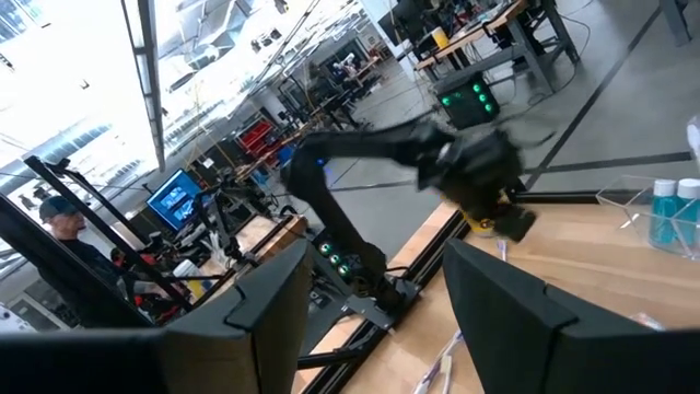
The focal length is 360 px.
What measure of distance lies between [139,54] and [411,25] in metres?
2.629

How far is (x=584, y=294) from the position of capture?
545 mm

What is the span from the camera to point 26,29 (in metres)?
2.137

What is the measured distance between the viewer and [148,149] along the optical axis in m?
4.810

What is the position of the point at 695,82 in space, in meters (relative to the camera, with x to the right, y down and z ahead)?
(2.062, -0.659, 2.097)

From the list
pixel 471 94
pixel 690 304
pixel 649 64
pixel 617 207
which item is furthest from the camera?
pixel 471 94

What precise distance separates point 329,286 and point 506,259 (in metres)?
1.812

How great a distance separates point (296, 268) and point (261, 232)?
2226 mm

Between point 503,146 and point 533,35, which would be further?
point 533,35

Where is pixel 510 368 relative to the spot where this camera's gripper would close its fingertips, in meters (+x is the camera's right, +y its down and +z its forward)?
(0.023, 0.017, -0.037)

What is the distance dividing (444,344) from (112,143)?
17.161 feet

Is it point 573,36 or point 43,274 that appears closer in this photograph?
point 43,274

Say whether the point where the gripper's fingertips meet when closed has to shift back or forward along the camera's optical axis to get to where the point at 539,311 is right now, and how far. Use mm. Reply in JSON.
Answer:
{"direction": "back", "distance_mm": 45}

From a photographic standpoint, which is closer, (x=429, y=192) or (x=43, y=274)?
(x=43, y=274)

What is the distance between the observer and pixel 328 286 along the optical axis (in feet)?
7.897

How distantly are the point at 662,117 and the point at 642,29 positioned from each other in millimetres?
1582

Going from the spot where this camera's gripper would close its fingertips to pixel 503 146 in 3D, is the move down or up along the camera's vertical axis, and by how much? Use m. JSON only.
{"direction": "up", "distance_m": 0.084}

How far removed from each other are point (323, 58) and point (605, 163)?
428.3 cm

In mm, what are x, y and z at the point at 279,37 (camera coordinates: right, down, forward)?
(-1003, -2285, 5183)

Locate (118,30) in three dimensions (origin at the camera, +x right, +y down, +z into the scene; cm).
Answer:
(-157.5, -112.4, 241.7)

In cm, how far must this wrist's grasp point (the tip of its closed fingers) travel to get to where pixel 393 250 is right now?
276.2

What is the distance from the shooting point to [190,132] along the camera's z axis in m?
5.075

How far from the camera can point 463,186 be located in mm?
546

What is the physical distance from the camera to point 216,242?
2.194m

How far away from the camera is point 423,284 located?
81.3cm

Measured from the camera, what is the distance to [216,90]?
508.5cm

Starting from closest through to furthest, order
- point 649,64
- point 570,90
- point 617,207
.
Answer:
point 617,207, point 649,64, point 570,90
